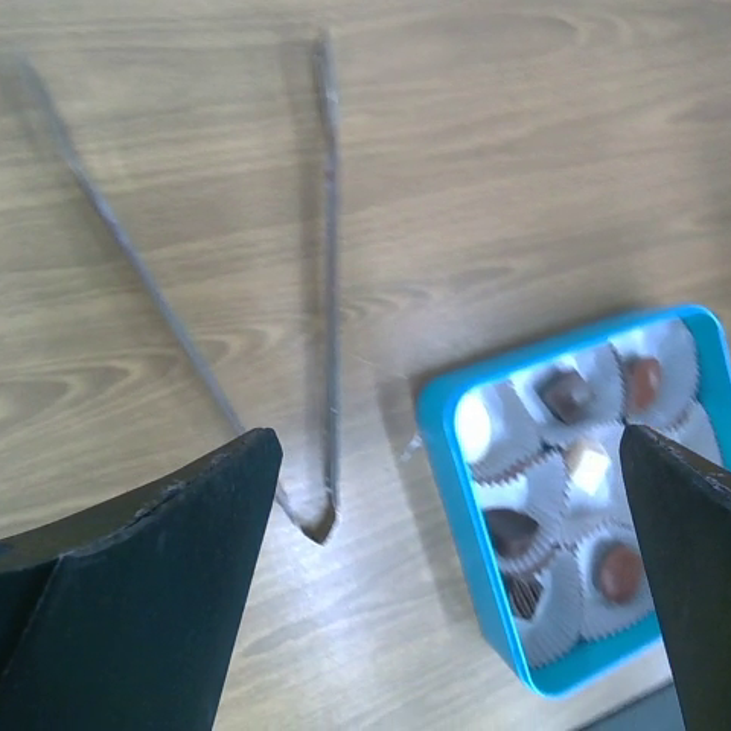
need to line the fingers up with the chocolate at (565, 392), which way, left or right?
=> right
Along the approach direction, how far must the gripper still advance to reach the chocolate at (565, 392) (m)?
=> ~0.144 m
